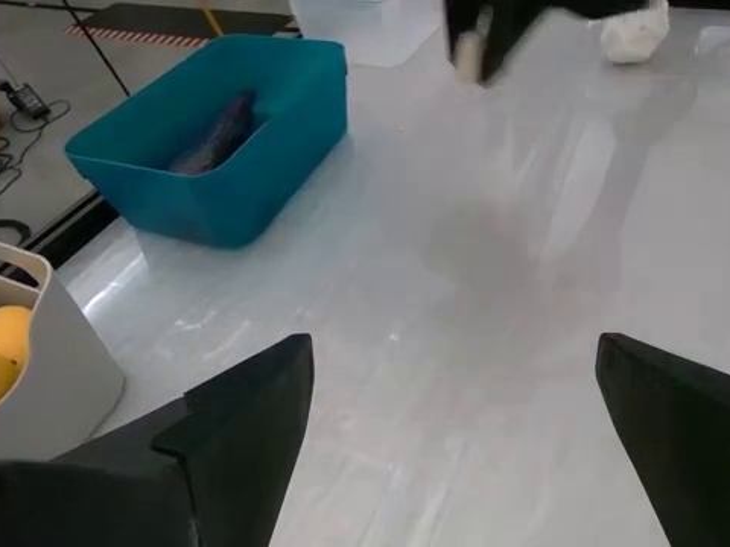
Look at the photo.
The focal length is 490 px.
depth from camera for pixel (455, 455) 8.7 in
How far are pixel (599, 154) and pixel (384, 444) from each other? 10.5 in
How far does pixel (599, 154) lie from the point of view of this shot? 13.9 in
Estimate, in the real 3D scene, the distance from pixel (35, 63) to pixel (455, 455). 144.3 in
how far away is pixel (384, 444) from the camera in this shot 9.1 in
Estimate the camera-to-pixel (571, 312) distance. 10.4 in
